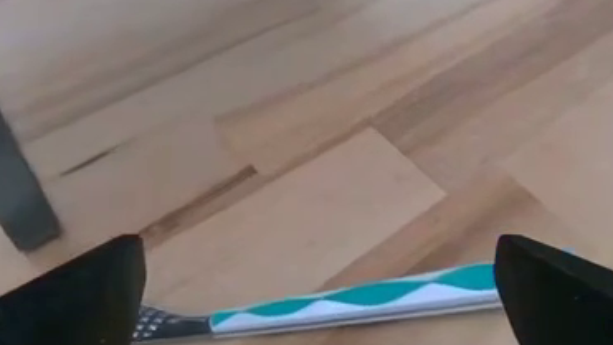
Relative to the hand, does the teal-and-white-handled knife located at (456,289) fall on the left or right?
Right
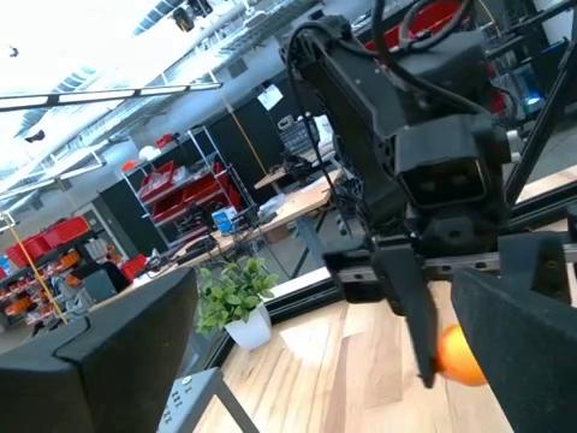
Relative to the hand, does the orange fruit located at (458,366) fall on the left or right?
Right
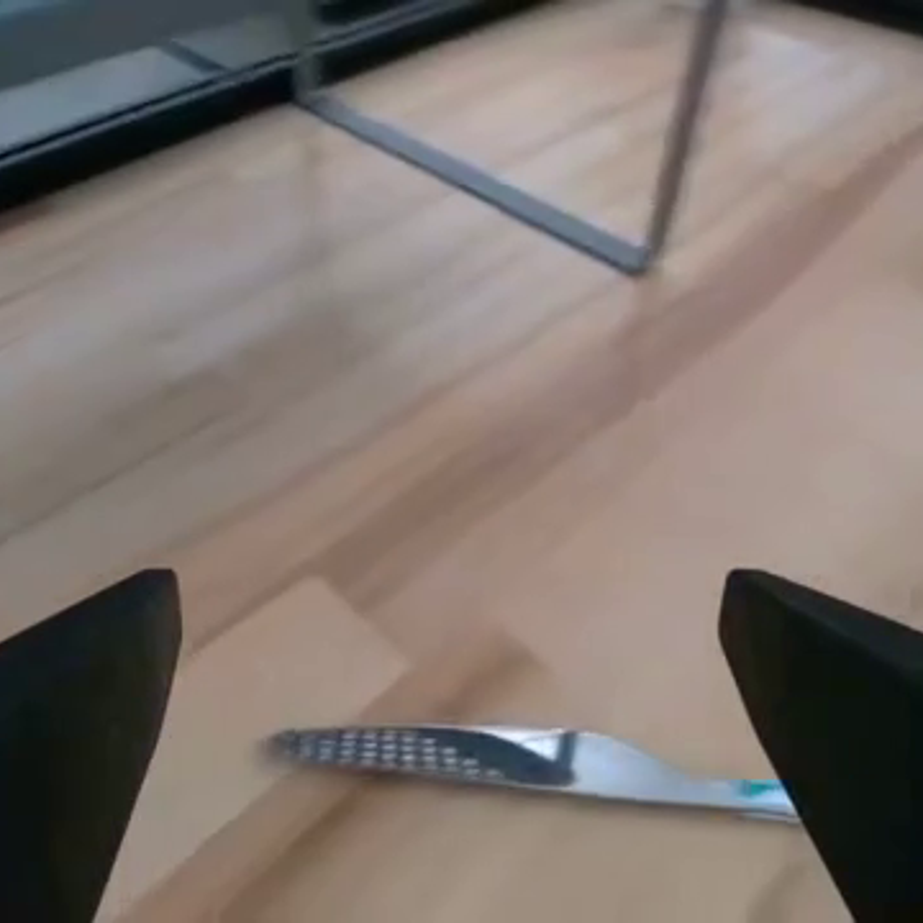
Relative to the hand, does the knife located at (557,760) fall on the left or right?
Right
